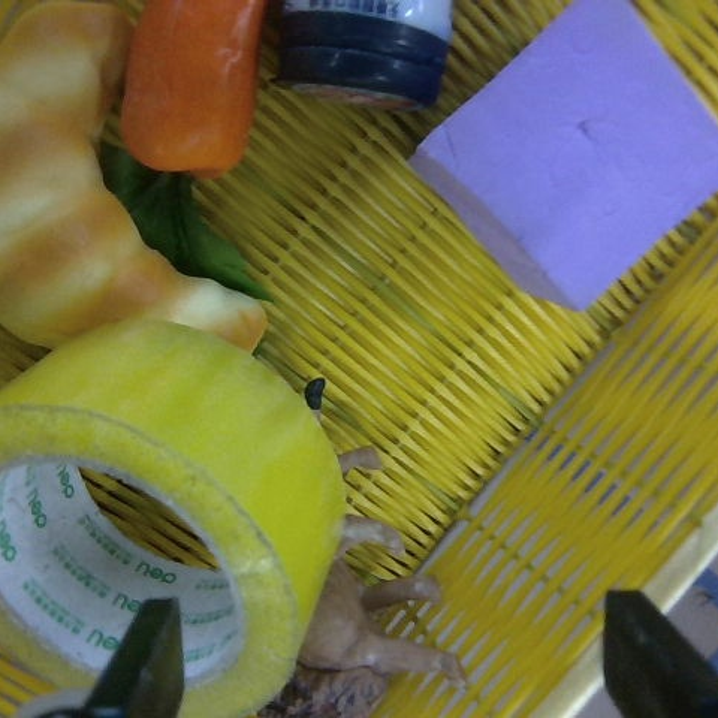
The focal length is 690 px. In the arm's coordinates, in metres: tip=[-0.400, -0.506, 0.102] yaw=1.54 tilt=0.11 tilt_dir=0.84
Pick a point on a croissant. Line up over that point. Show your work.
Croissant: at (56, 262)
Spot straight below the gripper: (348, 477)
Offset right in the picture: about -0.085 m
Offset up in the picture: about 0.080 m
Picture right, in the arm's axes = (cos(yaw), sin(yaw)) = (cos(1.54), sin(1.54)) = (0.031, 1.000)
Picture up, in the arm's axes = (-sin(yaw), cos(yaw)) = (-1.000, 0.031)
Move = offset right * picture right + offset up * picture up = -0.085 * (0.031, 1.000) + 0.080 * (-1.000, 0.031) = (-0.083, -0.083) m
Goal = tip + move = (-0.400, -0.506) + (-0.083, -0.083) = (-0.483, -0.589) m
Distance to move = sqrt((-0.083)^2 + (-0.083)^2) = 0.117 m
Lined up before the move (within 0.02 m)? 0.117 >= 0.02, so no
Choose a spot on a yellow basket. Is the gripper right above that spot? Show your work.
Yellow basket: at (643, 415)
Spot straight below the gripper: (348, 477)
Offset right in the picture: about 0.096 m
Offset up in the picture: about 0.028 m
Picture right, in the arm's axes = (cos(yaw), sin(yaw)) = (cos(1.54), sin(1.54)) = (0.031, 1.000)
Picture up, in the arm's axes = (-sin(yaw), cos(yaw)) = (-1.000, 0.031)
Move = offset right * picture right + offset up * picture up = 0.096 * (0.031, 1.000) + 0.028 * (-1.000, 0.031) = (-0.025, 0.097) m
Goal = tip + move = (-0.400, -0.506) + (-0.025, 0.097) = (-0.425, -0.409) m
Distance to move = sqrt((-0.025)^2 + 0.097^2) = 0.100 m
Lined up (within 0.02 m)? 0.100 >= 0.02, so no
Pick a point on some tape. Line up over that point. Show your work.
Tape: at (156, 404)
Spot straight below the gripper: (348, 477)
Offset right in the picture: about -0.052 m
Offset up in the picture: about 0.047 m
Picture right, in the arm's axes = (cos(yaw), sin(yaw)) = (cos(1.54), sin(1.54)) = (0.031, 1.000)
Picture up, in the arm's axes = (-sin(yaw), cos(yaw)) = (-1.000, 0.031)
Move = offset right * picture right + offset up * picture up = -0.052 * (0.031, 1.000) + 0.047 * (-1.000, 0.031) = (-0.049, -0.051) m
Goal = tip + move = (-0.400, -0.506) + (-0.049, -0.051) = (-0.449, -0.557) m
Distance to move = sqrt((-0.049)^2 + (-0.051)^2) = 0.071 m
Lined up before the move (within 0.02 m)? 0.071 >= 0.02, so no
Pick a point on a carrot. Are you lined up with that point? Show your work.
Carrot: at (189, 100)
Spot straight below the gripper: (348, 477)
Offset right in the picture: about -0.047 m
Offset up in the picture: about 0.124 m
Picture right, in the arm's axes = (cos(yaw), sin(yaw)) = (cos(1.54), sin(1.54)) = (0.031, 1.000)
Picture up, in the arm's axes = (-sin(yaw), cos(yaw)) = (-1.000, 0.031)
Move = offset right * picture right + offset up * picture up = -0.047 * (0.031, 1.000) + 0.124 * (-1.000, 0.031) = (-0.125, -0.043) m
Goal = tip + move = (-0.400, -0.506) + (-0.125, -0.043) = (-0.525, -0.549) m
Distance to move = sqrt((-0.125)^2 + (-0.043)^2) = 0.132 m
Lined up (within 0.02 m)? 0.132 >= 0.02, so no
